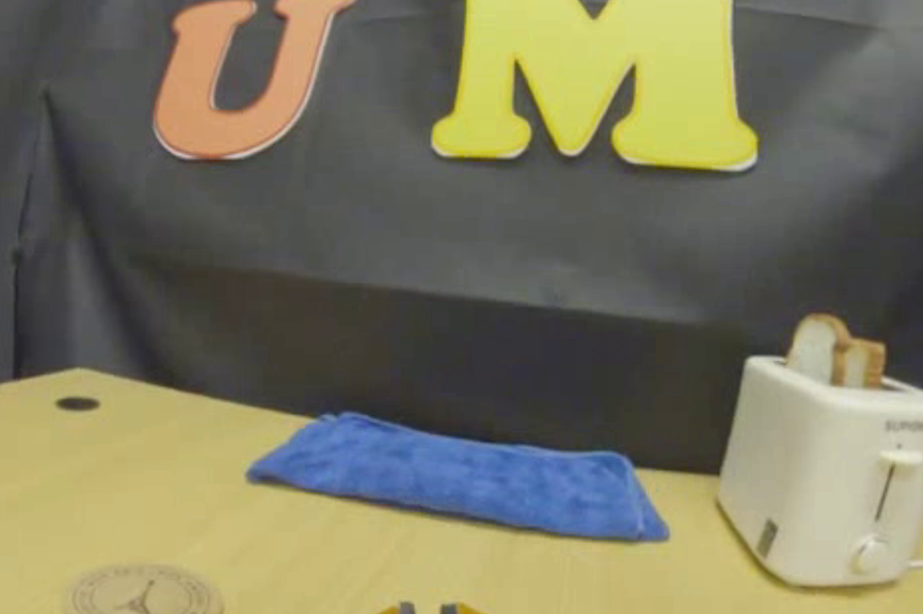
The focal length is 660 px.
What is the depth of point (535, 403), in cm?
73.5
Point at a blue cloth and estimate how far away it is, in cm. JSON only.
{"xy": [457, 479], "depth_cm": 55.4}
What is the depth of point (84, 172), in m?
1.00
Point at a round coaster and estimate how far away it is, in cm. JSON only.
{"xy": [142, 605], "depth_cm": 32.4}
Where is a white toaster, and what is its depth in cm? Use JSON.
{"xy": [830, 465], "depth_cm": 38.0}
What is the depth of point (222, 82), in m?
0.88
